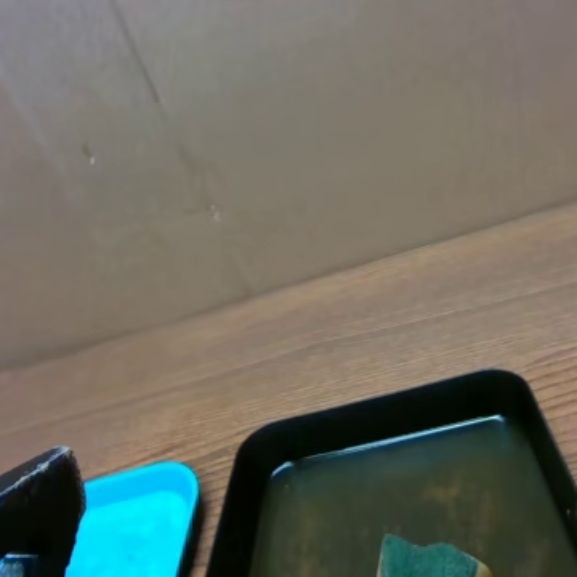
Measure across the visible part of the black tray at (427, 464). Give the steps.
Actual size ≈ 19.2 cm
Opposite edges: (231, 474), (567, 472)
Size in the image = sqrt((567 - 231)^2 + (474 - 472)^2) = 336 px
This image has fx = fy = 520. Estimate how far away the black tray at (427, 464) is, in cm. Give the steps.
Depth = focal length * actual size / size in the image = 520 * 19.2 / 336 = 29.7 cm
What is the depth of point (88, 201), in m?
0.603
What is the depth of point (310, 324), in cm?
54.8
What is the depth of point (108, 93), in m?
0.545
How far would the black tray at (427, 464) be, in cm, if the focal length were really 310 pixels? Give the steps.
Depth = focal length * actual size / size in the image = 310 * 19.2 / 336 = 17.7 cm
